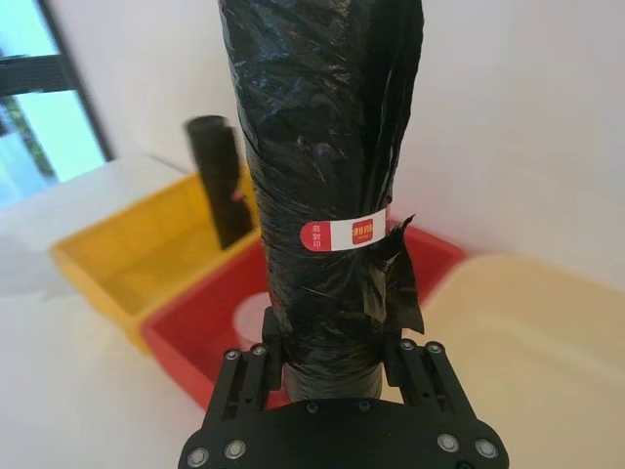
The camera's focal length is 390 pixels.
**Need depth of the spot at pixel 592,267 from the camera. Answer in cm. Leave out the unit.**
30.5

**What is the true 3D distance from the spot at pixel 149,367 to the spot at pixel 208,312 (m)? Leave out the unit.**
0.079

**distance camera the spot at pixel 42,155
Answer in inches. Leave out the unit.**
79.5

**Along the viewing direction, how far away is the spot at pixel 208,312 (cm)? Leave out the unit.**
35.9

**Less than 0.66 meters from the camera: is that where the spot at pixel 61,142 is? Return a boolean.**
false

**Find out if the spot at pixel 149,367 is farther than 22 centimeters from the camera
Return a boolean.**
true

